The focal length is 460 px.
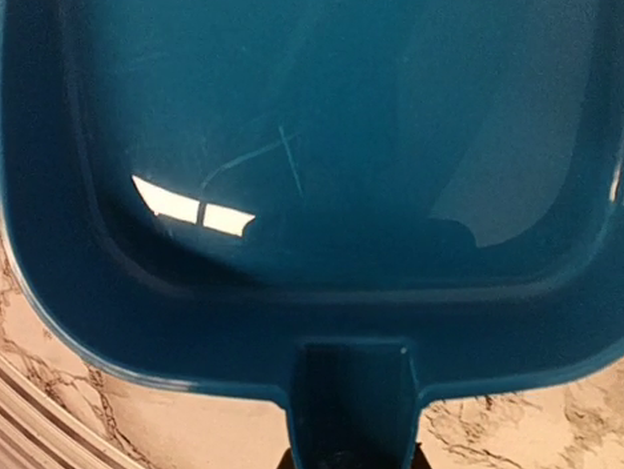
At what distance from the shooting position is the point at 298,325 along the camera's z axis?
74mm

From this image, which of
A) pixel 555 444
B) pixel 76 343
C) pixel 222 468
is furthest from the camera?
pixel 222 468

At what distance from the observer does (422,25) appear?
73mm

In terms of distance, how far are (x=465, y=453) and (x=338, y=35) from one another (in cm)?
16.7

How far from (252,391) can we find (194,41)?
0.059 metres

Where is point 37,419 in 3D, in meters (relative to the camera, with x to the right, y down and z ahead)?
(-0.155, 0.102, 0.212)

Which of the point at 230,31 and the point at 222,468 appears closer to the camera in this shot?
the point at 230,31

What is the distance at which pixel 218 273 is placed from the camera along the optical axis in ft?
0.271

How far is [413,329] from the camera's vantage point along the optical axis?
0.234 ft

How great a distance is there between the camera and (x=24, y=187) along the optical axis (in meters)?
0.067

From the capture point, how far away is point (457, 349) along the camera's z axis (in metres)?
0.066

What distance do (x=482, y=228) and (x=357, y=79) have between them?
34 millimetres

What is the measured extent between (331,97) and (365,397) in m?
0.049

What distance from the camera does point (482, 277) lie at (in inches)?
3.04

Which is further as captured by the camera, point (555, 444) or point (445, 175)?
point (555, 444)

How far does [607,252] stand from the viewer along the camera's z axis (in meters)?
0.070

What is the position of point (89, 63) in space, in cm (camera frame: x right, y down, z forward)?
(-4.2, -3.2, 7.6)

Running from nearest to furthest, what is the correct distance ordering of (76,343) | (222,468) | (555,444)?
(76,343) → (555,444) → (222,468)

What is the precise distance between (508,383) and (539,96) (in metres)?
0.050

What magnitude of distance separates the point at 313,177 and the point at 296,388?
0.035 m

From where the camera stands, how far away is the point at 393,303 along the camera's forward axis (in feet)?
0.256

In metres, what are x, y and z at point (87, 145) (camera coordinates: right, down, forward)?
(-0.043, -0.017, 0.079)
